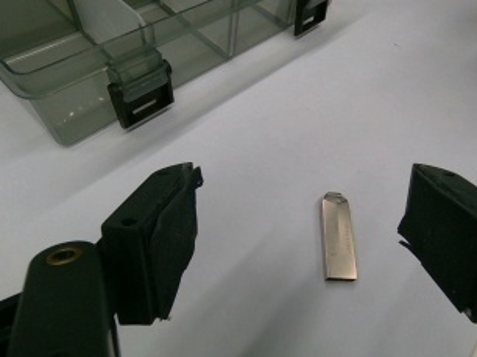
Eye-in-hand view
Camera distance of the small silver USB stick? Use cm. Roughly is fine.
14cm

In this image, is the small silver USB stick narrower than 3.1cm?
yes

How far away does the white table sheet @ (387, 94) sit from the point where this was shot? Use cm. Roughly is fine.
20cm

